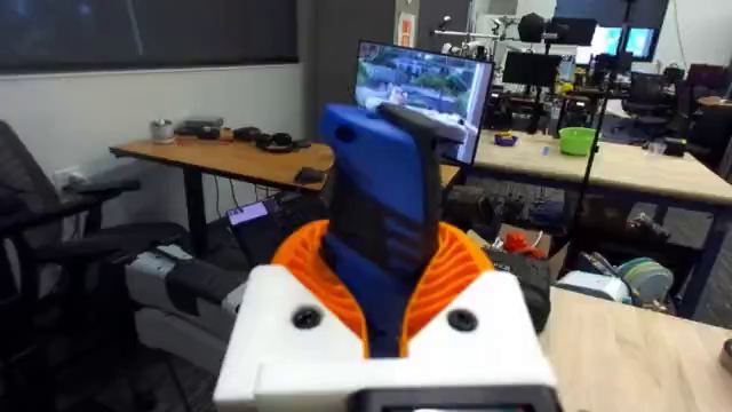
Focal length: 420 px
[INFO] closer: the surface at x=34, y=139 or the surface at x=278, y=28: surface at x=34, y=139
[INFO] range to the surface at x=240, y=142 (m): 2.2
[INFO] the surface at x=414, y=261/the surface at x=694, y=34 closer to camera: surface at x=414, y=261
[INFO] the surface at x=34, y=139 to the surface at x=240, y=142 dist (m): 0.9
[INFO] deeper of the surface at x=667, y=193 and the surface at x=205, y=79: surface at x=205, y=79
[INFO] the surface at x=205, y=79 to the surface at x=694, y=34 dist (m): 7.1
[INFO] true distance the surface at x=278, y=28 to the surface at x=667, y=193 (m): 2.8
